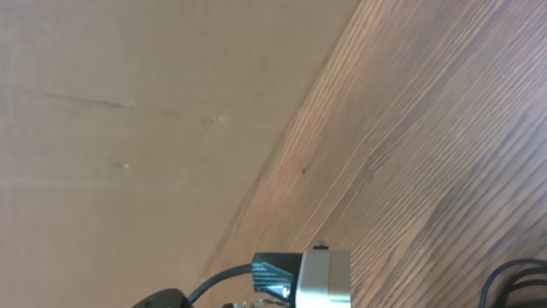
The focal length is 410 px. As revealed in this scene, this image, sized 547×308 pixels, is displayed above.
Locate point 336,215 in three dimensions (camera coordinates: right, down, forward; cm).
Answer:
(8.2, 8.2, 53.3)

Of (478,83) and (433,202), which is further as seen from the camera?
(433,202)

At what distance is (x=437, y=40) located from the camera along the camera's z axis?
434 mm

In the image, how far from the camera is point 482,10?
398mm

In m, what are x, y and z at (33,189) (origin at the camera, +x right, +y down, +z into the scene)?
(-0.317, 0.047, 0.525)

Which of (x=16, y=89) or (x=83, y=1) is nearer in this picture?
(x=83, y=1)

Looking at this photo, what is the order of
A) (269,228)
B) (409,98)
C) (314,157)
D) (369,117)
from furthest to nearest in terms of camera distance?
(269,228) → (314,157) → (369,117) → (409,98)

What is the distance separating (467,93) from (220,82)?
290mm

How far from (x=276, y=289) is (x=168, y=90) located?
37.5cm

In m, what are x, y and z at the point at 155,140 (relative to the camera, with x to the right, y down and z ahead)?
(-0.161, -0.017, 0.554)

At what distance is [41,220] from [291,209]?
0.360m

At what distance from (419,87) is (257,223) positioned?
353 millimetres

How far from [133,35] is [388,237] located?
0.362m

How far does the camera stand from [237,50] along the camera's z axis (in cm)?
51.1

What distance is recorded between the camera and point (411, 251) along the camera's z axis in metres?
0.437

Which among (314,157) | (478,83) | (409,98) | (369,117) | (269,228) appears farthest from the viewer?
(269,228)

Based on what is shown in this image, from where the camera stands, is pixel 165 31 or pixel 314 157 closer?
pixel 165 31

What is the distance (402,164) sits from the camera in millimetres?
456

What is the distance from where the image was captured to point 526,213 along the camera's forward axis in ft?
1.143

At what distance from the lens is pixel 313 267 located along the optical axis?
182mm

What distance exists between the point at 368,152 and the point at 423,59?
0.396ft

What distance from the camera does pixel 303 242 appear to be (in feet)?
1.903

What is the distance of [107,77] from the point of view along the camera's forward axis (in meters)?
0.466
